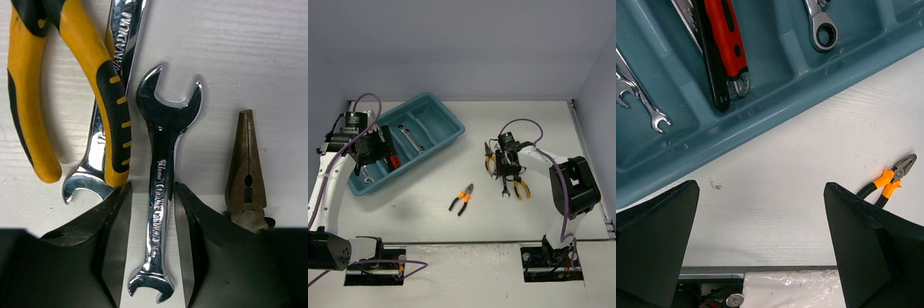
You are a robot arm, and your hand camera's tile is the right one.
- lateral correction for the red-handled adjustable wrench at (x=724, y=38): Left.
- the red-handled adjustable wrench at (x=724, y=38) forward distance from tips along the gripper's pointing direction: 180 millimeters.
